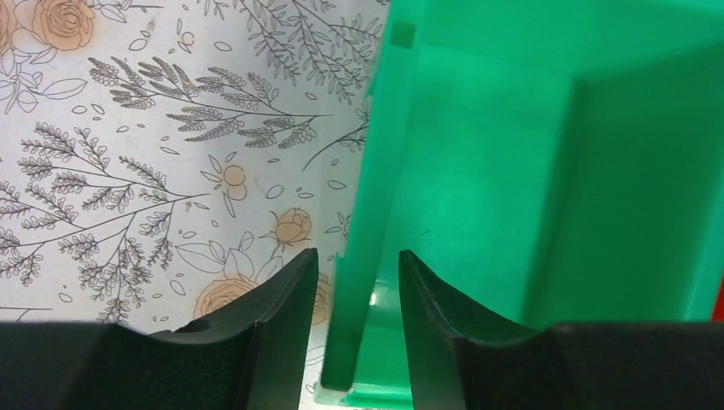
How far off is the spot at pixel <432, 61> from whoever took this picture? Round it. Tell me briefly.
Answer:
Roughly 18 centimetres.
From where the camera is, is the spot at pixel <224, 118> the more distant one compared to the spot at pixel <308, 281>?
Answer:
yes
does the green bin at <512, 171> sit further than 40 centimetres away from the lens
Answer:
no
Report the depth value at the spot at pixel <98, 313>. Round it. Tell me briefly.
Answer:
Estimated at 19 centimetres.
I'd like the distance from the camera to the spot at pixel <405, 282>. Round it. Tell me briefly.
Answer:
It's roughly 12 centimetres from the lens.
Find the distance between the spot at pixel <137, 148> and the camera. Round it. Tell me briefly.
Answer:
The spot at pixel <137, 148> sits about 18 centimetres away.
